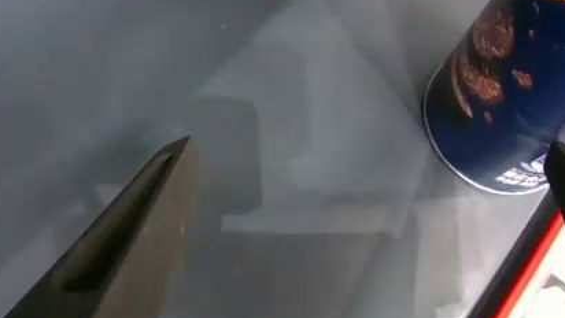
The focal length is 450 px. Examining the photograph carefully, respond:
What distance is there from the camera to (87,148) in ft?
0.564

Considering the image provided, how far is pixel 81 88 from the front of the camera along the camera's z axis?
179mm

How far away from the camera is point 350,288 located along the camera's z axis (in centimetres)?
15.5

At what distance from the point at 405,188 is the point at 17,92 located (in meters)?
0.148

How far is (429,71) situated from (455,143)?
0.126 feet

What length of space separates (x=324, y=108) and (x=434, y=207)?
0.057 metres

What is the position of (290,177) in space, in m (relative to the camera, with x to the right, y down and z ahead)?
(0.003, 0.007, 0.168)

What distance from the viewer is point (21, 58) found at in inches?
7.20

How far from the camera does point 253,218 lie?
0.164 meters

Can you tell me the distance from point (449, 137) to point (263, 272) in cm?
8.4

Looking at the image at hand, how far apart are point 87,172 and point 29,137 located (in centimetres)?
2.5

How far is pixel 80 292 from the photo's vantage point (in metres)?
0.081

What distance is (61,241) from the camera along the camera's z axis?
16.1 cm

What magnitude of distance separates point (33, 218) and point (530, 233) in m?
0.181

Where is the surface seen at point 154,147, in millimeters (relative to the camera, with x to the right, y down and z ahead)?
(-46, -4, 172)

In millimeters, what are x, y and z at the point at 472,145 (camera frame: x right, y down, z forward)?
(68, -5, 154)

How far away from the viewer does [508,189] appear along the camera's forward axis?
0.165 meters

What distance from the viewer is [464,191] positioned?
0.548 feet
